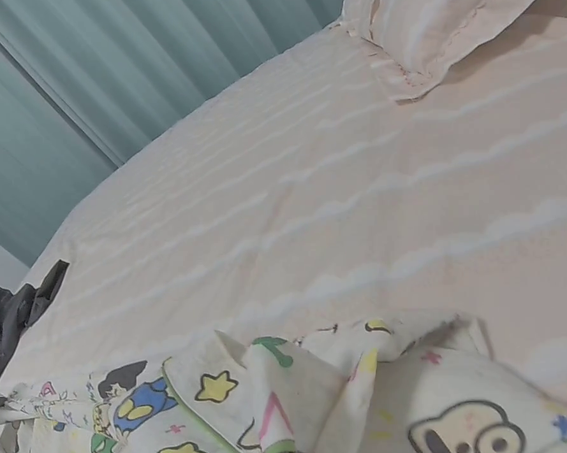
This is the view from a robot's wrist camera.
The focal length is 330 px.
As far as I can tell, the spot at pixel (426, 143) is 25.8 cm from the camera.
Ranking the spot at pixel (400, 19) and the spot at pixel (301, 14) by depth, the farther comes out as the spot at pixel (301, 14).
The distance from the camera to the spot at pixel (424, 409) is 10.1 cm.
Of the two, the spot at pixel (415, 274) and the spot at pixel (74, 372), the farther is the spot at pixel (74, 372).
As the crow flies, the spot at pixel (424, 409) to the spot at pixel (400, 19) is 41.1 cm.
In camera coordinates, the spot at pixel (284, 329) has a depth of 19.5 cm.
Straight-line distance, the spot at pixel (415, 274) to the spot at pixel (284, 329): 8.4 cm.
The direct distance between the spot at pixel (301, 14) and the spot at pixel (426, 143) works out to 133.0 cm.
